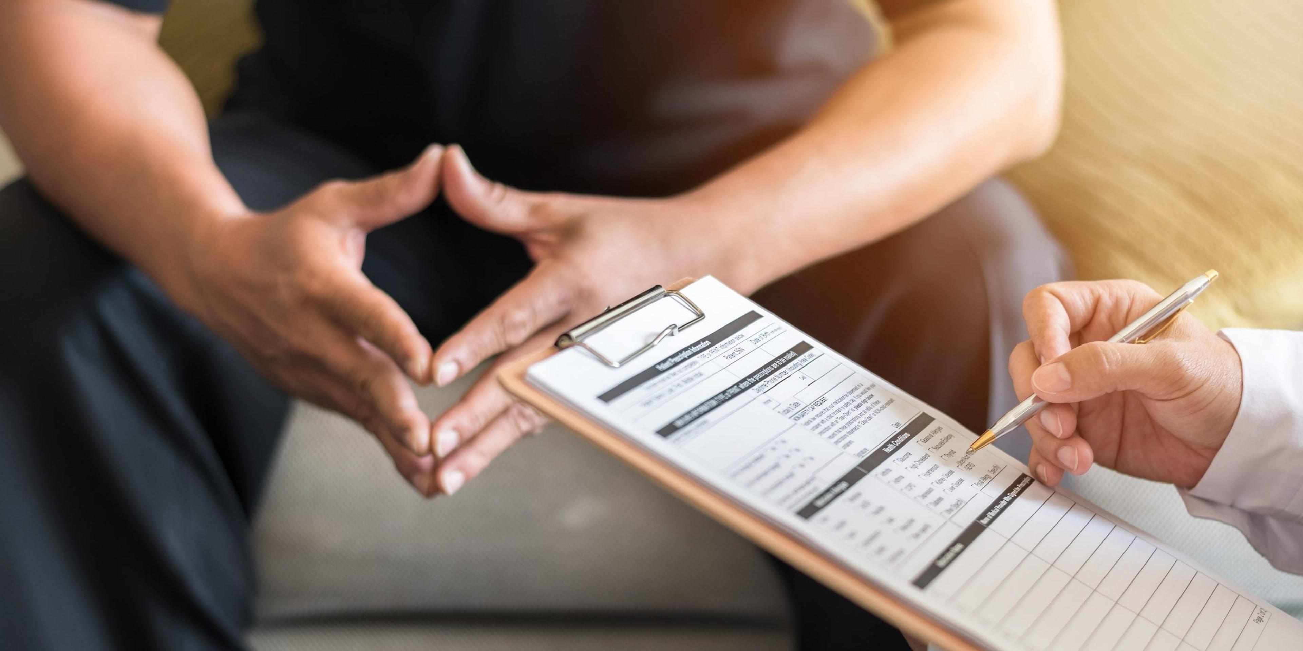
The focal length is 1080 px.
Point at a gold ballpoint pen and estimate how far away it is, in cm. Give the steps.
Position in the image: (1125, 335)
Edges: (968, 449), (1216, 272)
Apparent size = √((1216 − 968)² + (449 − 272)²) = 305 px
Real size ≈ 15.1 cm
Depth = focal length × real size / apparent size = 1080 × 15.1 / 305 = 53.5 cm
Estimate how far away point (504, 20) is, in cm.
77.9
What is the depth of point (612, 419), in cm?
45.9
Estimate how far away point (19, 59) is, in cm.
77.1
